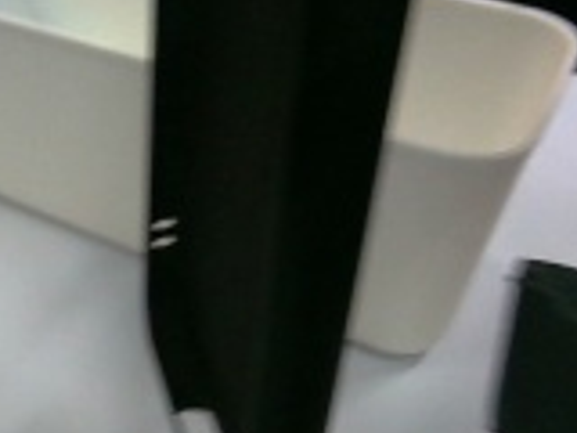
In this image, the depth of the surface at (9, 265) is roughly 306 millimetres.
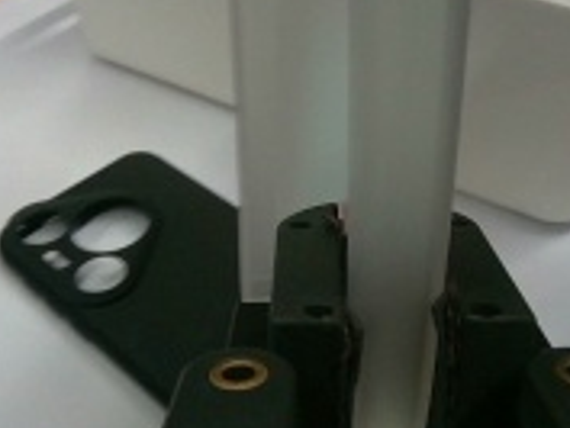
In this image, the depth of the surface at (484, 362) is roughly 76 millimetres.
